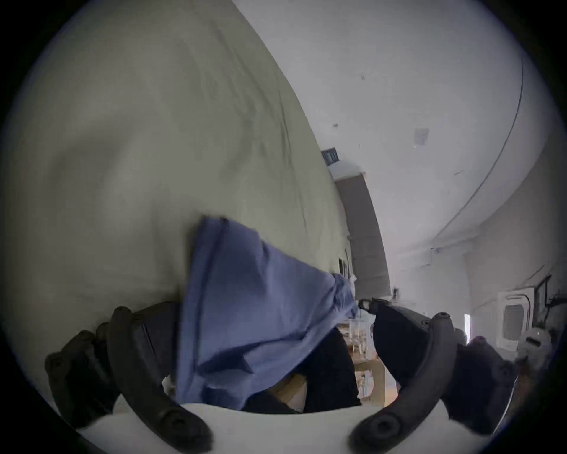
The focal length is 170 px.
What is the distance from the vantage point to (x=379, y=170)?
150.0cm

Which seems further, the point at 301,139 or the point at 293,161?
the point at 301,139

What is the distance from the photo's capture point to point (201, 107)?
0.362 feet

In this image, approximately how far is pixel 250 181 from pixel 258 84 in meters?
0.234

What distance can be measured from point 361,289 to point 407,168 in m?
1.369

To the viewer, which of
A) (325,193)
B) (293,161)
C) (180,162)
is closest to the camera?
(180,162)

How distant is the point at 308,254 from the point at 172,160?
285 mm

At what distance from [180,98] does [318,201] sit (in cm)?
48.6

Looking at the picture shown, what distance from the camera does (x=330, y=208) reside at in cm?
76.4

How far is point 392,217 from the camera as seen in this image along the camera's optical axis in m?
2.339

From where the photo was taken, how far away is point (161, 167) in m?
0.078

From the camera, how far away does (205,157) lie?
11.4 cm

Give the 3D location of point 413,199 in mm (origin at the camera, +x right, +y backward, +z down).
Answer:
(1828, -1876, -404)

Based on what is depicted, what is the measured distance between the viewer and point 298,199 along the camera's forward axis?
330mm

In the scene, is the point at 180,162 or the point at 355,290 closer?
the point at 180,162

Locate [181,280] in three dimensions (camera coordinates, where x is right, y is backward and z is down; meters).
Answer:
(-0.059, -0.081, 0.030)

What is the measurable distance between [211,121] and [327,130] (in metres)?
1.257

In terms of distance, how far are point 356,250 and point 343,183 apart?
25.91 inches

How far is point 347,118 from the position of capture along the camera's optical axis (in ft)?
3.314

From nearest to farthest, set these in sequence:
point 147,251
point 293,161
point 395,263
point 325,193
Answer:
point 147,251, point 293,161, point 325,193, point 395,263

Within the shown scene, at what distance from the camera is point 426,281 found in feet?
9.029

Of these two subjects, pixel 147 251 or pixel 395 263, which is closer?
pixel 147 251

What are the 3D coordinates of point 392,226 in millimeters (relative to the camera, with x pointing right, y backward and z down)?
(1917, -2577, -21)
